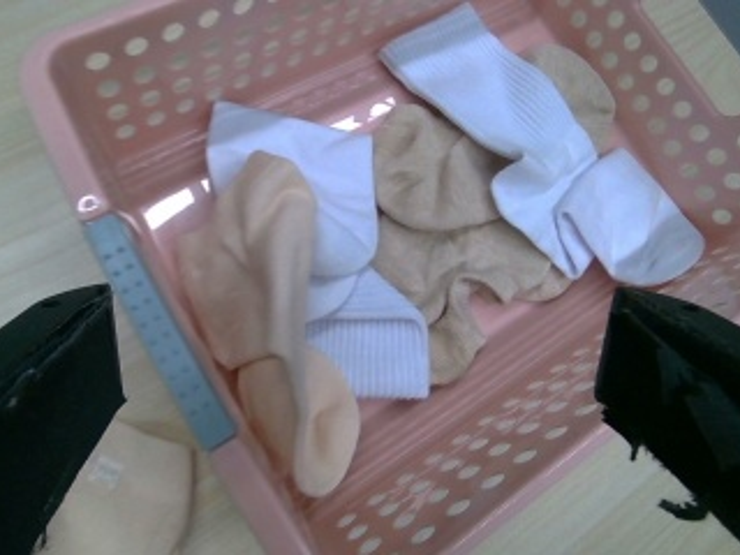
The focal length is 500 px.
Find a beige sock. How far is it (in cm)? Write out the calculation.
Pixel: (243, 257)
Edges: (235, 179), (300, 489)
Size in pixels = sqrt((300 - 235)^2 + (489 - 179)^2) = 317 px
Physical size: about 12.6 cm
Distance = focal length * physical size / size in pixels = 500 * 12.6 / 317 = 19.9 cm
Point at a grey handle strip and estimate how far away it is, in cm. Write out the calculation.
Pixel: (165, 345)
Edges: (99, 220), (221, 443)
Size in pixels = sqrt((221 - 99)^2 + (443 - 220)^2) = 254 px
Physical size: about 7.8 cm
Distance = focal length * physical size / size in pixels = 500 * 7.8 / 254 = 15.4 cm
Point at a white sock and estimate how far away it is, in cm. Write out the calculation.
Pixel: (371, 336)
Edges: (343, 307), (426, 394)
Size in pixels = sqrt((426 - 343)^2 + (394 - 307)^2) = 120 px
Physical size: about 5.4 cm
Distance = focal length * physical size / size in pixels = 500 * 5.4 / 120 = 22.5 cm
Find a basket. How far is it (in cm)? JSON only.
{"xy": [463, 452], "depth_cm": 20.7}
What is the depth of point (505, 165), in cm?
25.8
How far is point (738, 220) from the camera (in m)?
0.263
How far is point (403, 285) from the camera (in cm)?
24.5
